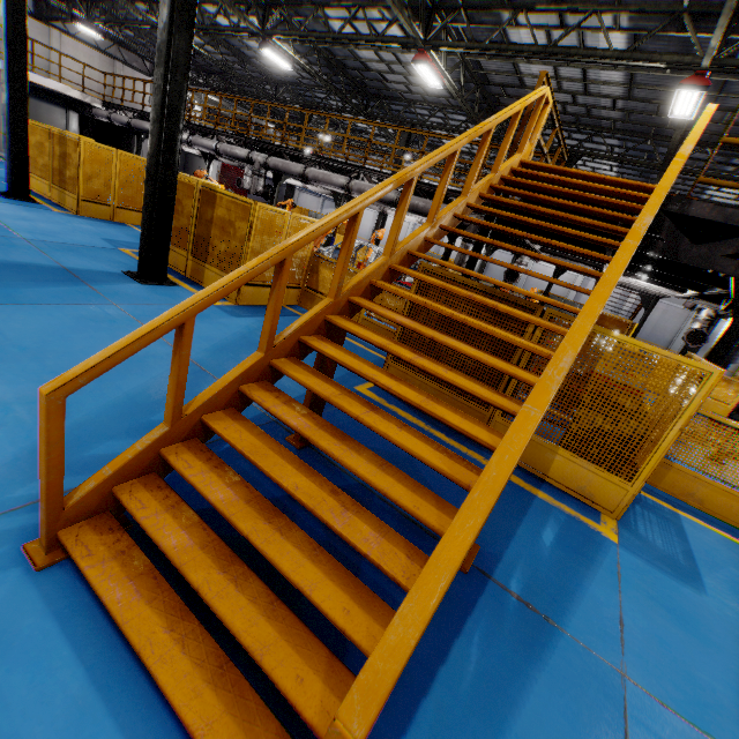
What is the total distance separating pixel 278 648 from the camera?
193cm

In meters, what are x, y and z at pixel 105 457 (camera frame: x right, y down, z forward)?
(-2.32, 0.78, 3.25)

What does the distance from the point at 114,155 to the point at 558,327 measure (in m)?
14.6

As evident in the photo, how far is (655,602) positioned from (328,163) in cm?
1397

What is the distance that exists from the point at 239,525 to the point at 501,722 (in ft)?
6.71

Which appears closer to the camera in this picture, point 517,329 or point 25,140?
point 517,329

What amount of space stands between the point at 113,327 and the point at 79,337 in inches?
24.4

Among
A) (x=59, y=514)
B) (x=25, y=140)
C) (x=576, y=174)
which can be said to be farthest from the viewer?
(x=25, y=140)

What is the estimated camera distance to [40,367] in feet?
13.5

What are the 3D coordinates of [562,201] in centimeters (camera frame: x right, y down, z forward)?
(260, -226, 496)

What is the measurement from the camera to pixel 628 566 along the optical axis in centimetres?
412

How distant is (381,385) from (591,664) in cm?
271

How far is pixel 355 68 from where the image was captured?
59.5 ft

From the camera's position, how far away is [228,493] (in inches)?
99.0

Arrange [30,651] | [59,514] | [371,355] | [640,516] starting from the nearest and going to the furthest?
[30,651]
[59,514]
[640,516]
[371,355]

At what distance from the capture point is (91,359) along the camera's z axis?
2.11 meters

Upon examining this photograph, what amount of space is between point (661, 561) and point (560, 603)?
80.6 inches

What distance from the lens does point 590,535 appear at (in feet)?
14.6

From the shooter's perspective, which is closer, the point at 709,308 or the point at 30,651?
the point at 30,651

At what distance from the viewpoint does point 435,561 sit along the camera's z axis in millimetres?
1337

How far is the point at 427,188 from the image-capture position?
36.8 ft

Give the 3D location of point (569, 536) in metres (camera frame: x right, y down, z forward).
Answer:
(2.33, 1.94, 4.30)

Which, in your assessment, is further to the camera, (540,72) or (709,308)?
(709,308)
